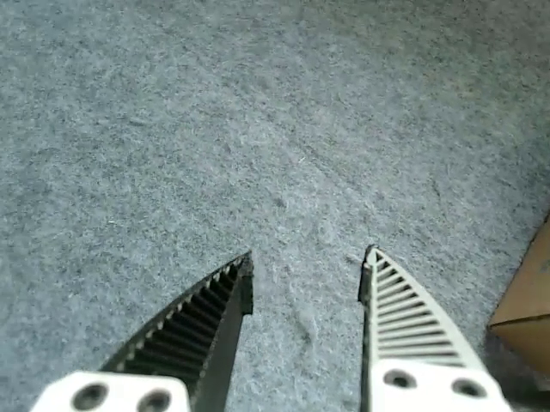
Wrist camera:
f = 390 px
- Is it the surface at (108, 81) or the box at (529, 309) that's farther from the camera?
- The surface at (108, 81).
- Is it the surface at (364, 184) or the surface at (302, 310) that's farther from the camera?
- The surface at (364, 184).
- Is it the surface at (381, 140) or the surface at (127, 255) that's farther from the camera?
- The surface at (381, 140).
